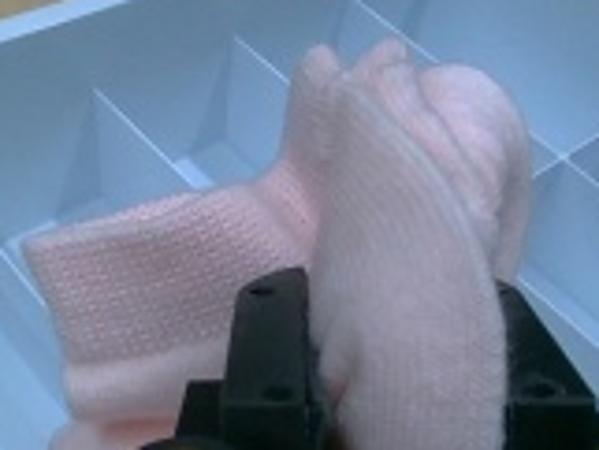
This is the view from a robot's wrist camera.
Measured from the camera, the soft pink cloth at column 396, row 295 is 7.8 centimeters away.
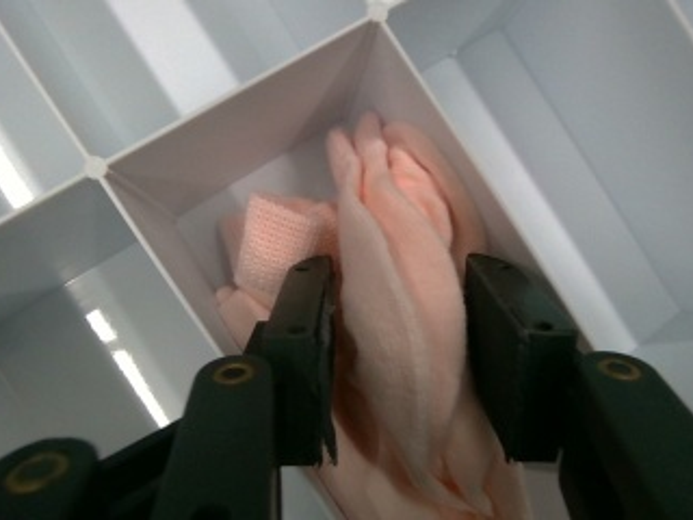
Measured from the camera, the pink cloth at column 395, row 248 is 7.9 centimeters away.
